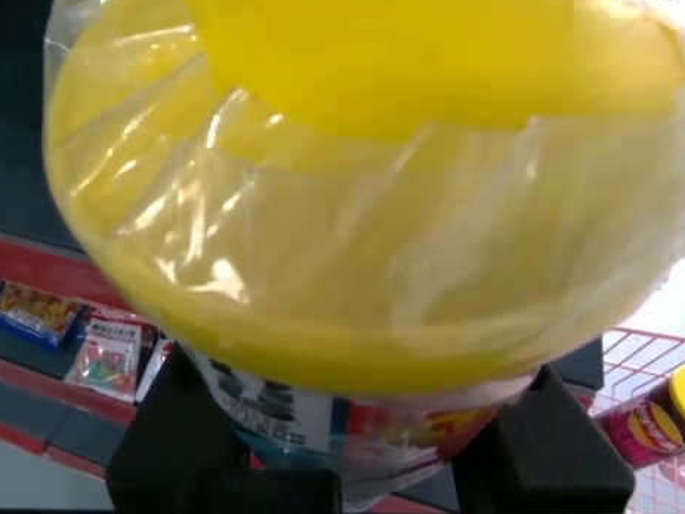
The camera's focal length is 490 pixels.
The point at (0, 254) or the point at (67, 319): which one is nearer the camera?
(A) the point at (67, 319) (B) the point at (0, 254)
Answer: (B)
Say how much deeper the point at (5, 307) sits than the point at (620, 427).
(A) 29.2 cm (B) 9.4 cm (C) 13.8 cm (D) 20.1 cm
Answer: (A)
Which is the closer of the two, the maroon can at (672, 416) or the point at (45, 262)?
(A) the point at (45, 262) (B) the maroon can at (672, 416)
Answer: (A)
